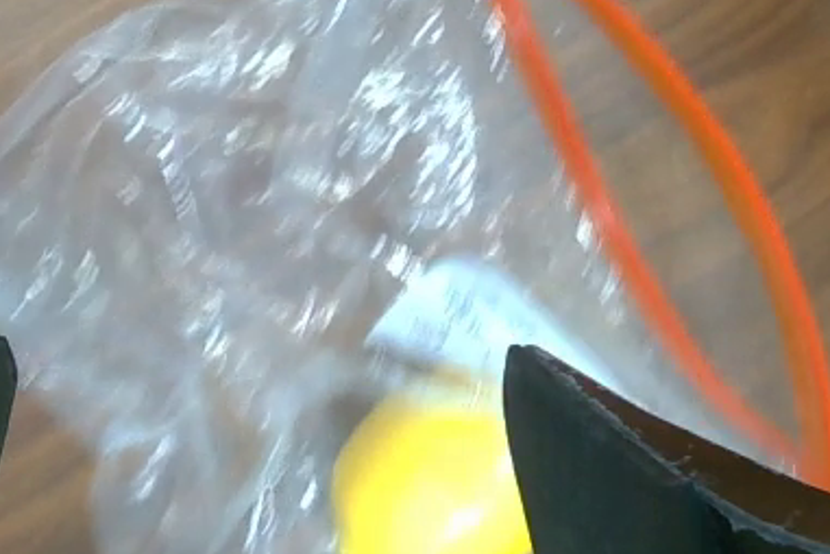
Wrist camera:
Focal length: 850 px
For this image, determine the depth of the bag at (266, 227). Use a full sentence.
The bag sits 29.2 centimetres from the camera.
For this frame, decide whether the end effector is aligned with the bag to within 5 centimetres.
no
